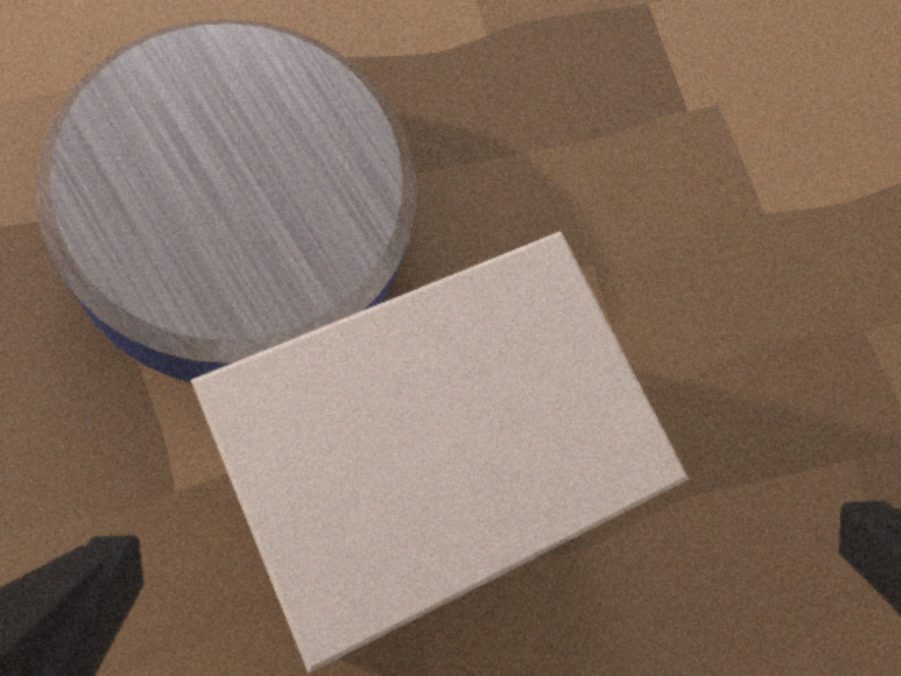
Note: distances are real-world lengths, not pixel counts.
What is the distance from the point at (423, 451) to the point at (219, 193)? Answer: Around 3 inches.
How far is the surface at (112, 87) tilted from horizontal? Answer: Around 0 deg.
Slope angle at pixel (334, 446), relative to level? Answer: Around 0 deg.
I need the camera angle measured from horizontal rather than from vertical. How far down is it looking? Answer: Around 72 deg.
